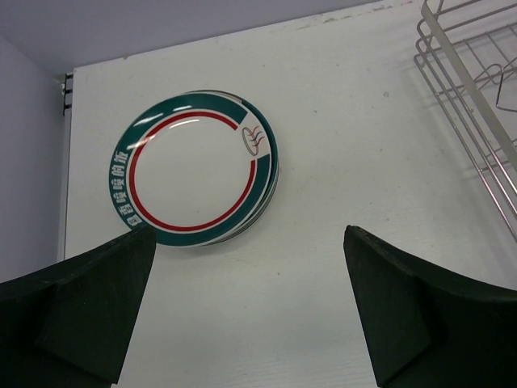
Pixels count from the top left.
<question>Project the fingertip-to-rack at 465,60 vector onto the approach axis: how long is it? A rough figure will do.</question>
<answer>About 33 cm.</answer>
<question>How far apart are the fingertips and the plate at 191,166? A rough figure will do.</question>
<answer>About 29 cm.</answer>
<question>Does aligning the hand with the rack involve moving right? Return a boolean.</question>
<answer>True</answer>
